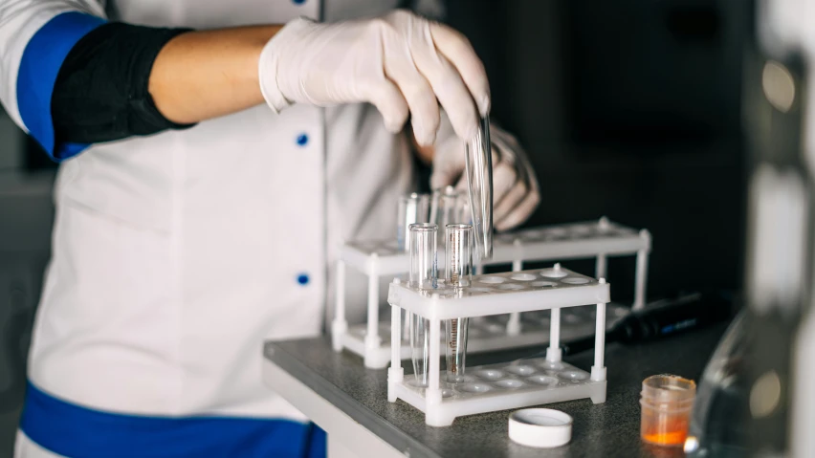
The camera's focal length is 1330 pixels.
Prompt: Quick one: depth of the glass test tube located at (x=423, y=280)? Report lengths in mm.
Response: Somewhere near 1100mm.

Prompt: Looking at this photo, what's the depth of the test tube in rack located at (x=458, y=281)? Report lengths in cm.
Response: Maybe 110cm.

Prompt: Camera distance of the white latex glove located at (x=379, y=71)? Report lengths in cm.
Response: Its depth is about 113cm.

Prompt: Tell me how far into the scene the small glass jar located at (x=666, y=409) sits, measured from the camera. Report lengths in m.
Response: 0.99m, roughly.

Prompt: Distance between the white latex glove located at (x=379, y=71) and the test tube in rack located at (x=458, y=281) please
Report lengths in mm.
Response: That's roughly 192mm.

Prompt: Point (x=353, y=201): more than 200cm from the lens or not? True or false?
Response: false

